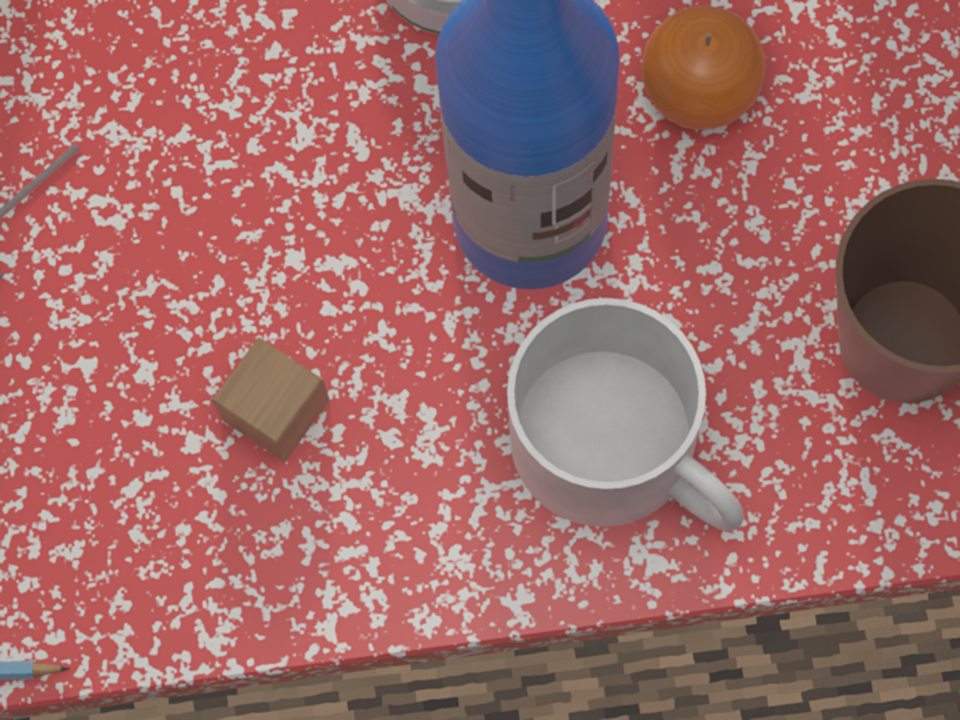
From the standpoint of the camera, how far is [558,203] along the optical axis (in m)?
0.984

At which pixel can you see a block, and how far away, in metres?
[271,399], 1.040 metres

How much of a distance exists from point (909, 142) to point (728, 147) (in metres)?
0.089

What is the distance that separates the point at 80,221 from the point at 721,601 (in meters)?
0.364

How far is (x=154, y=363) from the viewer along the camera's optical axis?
3.561 feet

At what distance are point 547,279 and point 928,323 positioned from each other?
184 millimetres

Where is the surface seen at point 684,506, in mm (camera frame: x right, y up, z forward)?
(95, -68, 1038)

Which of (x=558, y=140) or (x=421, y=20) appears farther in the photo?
(x=421, y=20)

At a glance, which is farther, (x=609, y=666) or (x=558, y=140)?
(x=609, y=666)

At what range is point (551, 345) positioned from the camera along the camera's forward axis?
1.040 meters

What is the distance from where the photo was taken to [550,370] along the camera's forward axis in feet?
3.526

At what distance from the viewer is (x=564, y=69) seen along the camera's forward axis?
34.95 inches

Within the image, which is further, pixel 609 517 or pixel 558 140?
pixel 609 517

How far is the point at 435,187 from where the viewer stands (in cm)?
110.8

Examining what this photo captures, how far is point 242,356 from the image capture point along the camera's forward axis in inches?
42.73

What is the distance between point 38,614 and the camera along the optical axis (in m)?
1.051

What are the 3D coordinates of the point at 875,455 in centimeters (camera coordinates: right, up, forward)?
(18.7, -4.5, 106.2)

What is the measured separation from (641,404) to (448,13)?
0.706 ft
